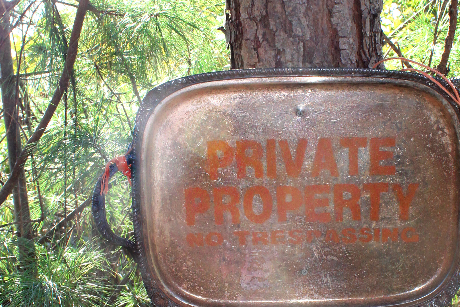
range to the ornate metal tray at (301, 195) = 35 in
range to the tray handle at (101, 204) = 36 in
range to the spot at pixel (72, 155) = 45 in
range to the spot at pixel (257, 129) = 35 in
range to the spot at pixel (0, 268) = 43 in
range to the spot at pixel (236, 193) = 35 in
